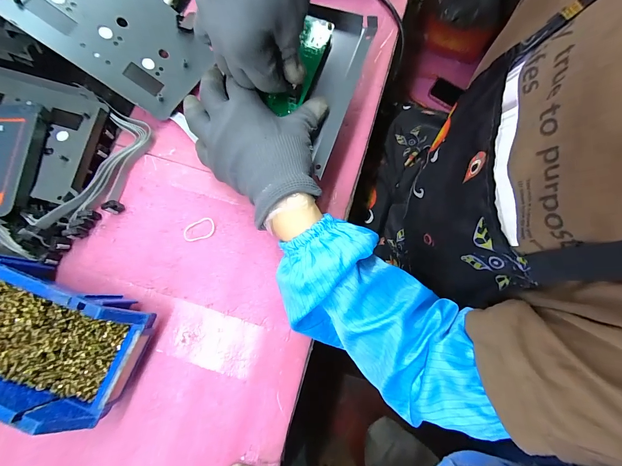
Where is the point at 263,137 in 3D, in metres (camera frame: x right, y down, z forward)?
(-0.038, -0.078, 0.237)

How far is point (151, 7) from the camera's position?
0.340m

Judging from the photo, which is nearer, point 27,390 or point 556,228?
point 556,228

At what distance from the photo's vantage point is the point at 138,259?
12.44 inches

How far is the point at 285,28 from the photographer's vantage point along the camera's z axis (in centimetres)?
21.7

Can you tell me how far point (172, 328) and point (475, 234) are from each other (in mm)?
298

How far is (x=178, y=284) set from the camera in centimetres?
31.3

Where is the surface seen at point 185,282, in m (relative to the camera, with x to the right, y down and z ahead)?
(-0.134, 0.053, 0.314)

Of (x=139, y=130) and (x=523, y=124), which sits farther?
(x=139, y=130)

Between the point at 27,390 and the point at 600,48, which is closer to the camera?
the point at 600,48

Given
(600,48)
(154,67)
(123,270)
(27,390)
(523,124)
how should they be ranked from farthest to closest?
(154,67), (123,270), (27,390), (523,124), (600,48)

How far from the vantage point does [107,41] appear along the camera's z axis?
1.053ft

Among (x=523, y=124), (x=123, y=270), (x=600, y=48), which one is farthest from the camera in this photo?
(x=123, y=270)

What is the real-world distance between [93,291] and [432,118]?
0.574 metres

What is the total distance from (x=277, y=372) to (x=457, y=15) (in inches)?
40.09

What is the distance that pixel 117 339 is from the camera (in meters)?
0.267

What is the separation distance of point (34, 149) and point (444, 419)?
0.468 meters

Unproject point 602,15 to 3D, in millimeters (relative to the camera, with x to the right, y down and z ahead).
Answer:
(162, -121, 163)

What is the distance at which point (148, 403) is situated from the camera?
286 mm

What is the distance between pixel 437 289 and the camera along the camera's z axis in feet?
1.022

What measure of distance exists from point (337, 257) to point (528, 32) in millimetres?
236

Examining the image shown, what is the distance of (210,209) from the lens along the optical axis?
33.4cm

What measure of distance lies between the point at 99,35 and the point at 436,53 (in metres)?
0.902
